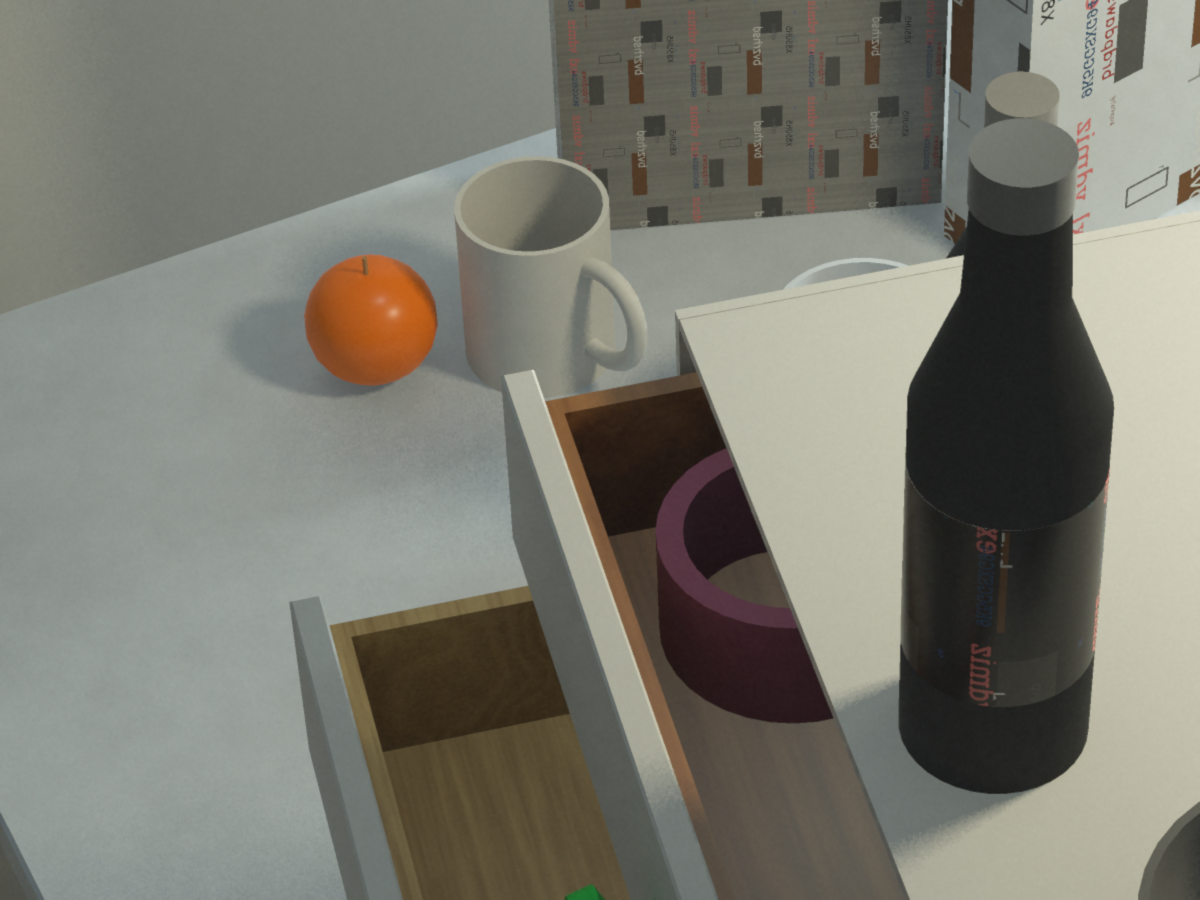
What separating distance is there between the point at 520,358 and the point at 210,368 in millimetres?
161

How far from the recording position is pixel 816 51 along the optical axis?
6.114 feet

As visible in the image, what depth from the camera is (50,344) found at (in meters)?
1.884

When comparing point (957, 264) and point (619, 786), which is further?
point (957, 264)

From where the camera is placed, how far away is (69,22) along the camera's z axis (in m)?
2.110

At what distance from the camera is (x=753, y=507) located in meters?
1.257

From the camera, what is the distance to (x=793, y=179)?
1919 mm

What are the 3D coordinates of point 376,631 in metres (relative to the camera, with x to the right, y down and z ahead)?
(-0.082, 0.067, 1.376)

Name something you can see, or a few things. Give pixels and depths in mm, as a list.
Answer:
- mug [544, 288]: 1793 mm

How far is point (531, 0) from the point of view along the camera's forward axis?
225.5 centimetres

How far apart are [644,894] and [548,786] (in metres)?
0.196

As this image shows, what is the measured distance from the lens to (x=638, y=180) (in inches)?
75.22

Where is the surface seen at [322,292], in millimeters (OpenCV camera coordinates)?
(-135, -77, 1823)

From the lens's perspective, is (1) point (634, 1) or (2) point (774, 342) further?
(1) point (634, 1)

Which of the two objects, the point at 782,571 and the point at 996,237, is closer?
the point at 996,237

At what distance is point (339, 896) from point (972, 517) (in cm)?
60.4

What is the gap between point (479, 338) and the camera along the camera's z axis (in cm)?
183.2

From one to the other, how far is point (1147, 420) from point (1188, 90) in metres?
0.632
